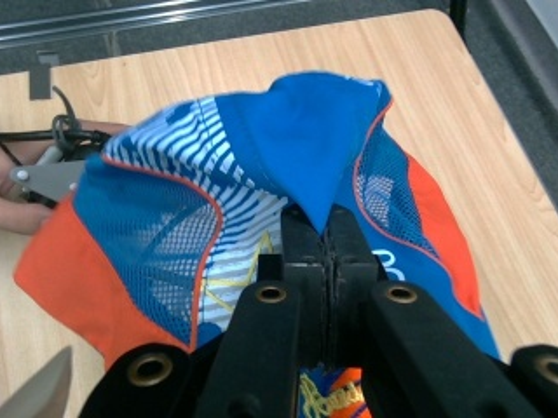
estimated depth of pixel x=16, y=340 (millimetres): 329
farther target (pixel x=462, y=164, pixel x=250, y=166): pixel x=462, y=164
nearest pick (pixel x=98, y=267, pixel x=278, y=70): pixel x=98, y=267
